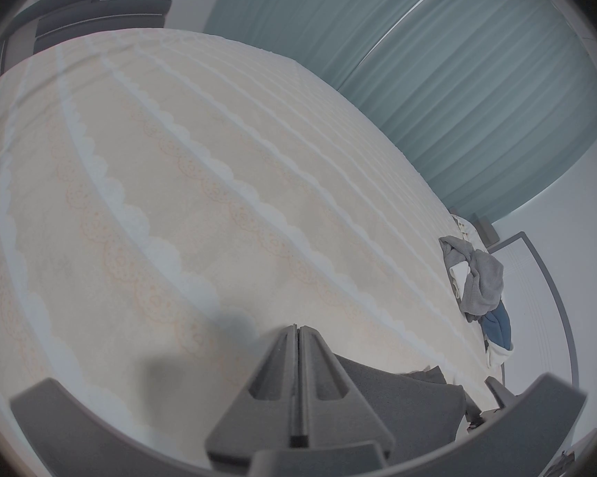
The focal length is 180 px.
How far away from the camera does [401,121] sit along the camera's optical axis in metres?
1.04

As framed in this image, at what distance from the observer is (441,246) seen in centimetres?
41.4

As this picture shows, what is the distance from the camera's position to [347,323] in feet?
0.43

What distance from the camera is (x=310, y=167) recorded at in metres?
0.21

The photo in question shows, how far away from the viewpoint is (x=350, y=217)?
202 millimetres

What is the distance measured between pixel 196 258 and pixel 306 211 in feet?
0.34

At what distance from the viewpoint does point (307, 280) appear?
12.9cm

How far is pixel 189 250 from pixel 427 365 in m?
0.27

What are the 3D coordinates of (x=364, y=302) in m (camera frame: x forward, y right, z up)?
(0.150, 0.059, -0.058)

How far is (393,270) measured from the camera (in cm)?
20.3

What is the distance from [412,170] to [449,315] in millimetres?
764

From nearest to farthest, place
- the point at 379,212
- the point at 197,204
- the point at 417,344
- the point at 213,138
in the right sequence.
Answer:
1. the point at 197,204
2. the point at 213,138
3. the point at 417,344
4. the point at 379,212

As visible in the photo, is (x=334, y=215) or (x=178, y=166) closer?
(x=178, y=166)

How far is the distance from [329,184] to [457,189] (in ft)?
5.22

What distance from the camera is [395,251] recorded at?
23.0 centimetres

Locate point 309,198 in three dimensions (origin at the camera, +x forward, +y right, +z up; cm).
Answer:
(17.7, 1.1, 4.0)

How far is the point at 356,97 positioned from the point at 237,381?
1.54m

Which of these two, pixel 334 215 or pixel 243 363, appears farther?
pixel 334 215

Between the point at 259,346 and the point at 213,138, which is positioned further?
the point at 213,138

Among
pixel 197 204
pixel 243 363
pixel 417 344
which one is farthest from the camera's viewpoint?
pixel 417 344

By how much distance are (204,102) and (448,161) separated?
5.192ft

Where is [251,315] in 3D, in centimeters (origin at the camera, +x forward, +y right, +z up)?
(9.6, -2.7, -4.4)

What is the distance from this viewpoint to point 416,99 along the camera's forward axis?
0.90m
